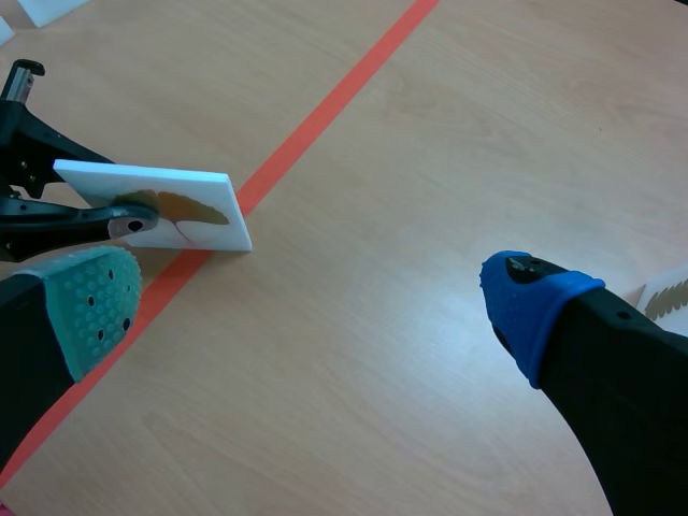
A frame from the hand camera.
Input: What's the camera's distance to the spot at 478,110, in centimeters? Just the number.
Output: 38.7
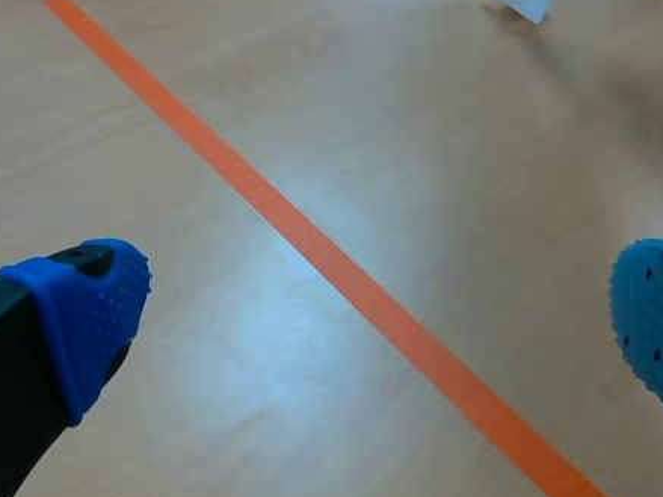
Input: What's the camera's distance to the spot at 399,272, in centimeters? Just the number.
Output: 33.1
